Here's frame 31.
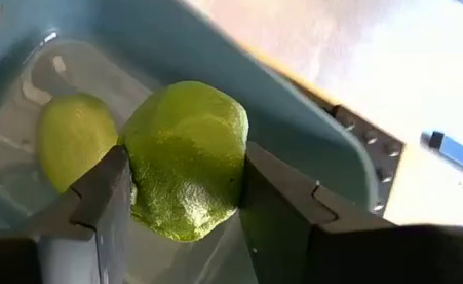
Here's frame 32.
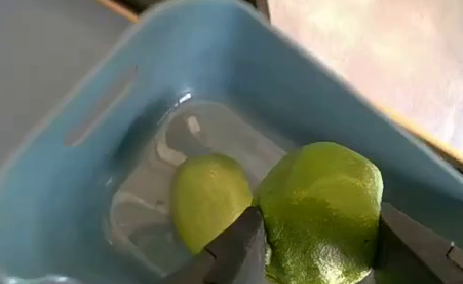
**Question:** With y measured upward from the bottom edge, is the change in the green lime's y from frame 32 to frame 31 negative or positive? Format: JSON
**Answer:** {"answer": "positive"}

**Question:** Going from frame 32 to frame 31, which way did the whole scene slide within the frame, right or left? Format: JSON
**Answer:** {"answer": "left"}

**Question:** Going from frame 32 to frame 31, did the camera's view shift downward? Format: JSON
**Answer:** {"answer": "yes"}

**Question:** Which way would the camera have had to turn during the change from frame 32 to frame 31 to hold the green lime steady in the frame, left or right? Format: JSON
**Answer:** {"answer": "left"}

